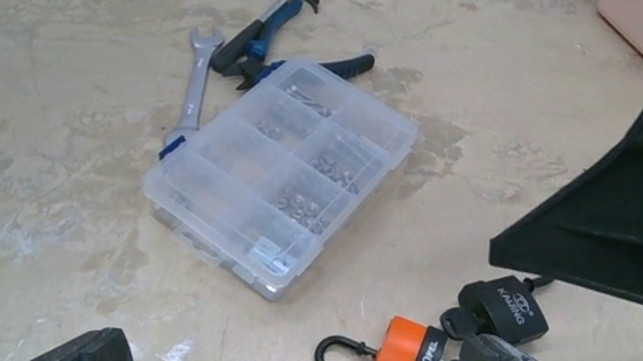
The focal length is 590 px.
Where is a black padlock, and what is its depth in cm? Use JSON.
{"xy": [497, 311], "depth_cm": 43.6}
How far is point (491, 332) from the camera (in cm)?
43.3
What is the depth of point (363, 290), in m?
0.461
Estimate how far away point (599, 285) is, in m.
0.243
